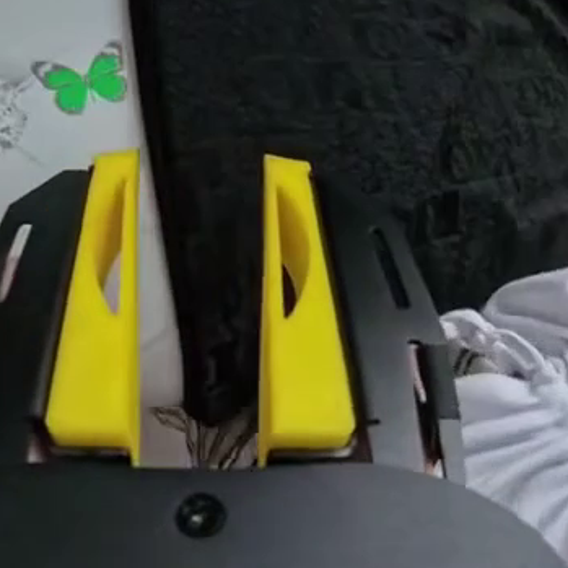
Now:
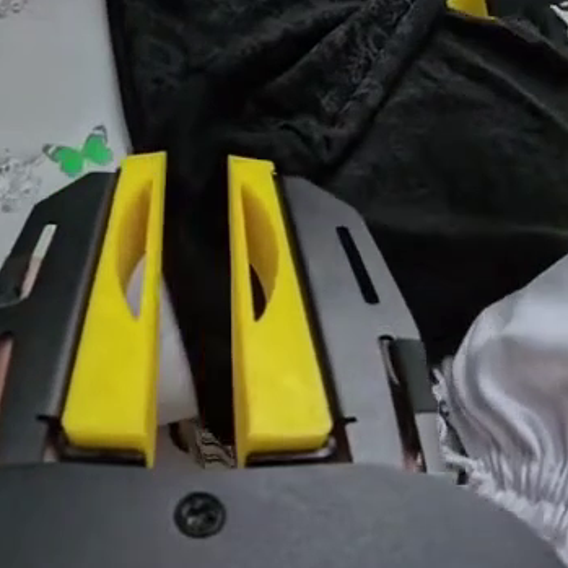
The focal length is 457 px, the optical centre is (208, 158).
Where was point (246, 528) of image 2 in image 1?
on the gripper
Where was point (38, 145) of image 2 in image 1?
[26, 61]
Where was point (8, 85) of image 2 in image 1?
out of view
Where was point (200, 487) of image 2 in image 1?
on the gripper
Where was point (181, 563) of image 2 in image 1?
on the gripper
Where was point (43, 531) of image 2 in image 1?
on the gripper
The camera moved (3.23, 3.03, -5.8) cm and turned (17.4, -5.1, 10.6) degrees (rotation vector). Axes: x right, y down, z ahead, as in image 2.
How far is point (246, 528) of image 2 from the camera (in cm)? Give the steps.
Match in image 1: it moves with the camera, so can't triangulate
Depth by eye ~ 4.4 cm
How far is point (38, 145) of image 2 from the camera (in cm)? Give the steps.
Match in image 1: (26, 61)
Lens distortion: too large to triangulate
Depth by eye ~ 21.7 cm
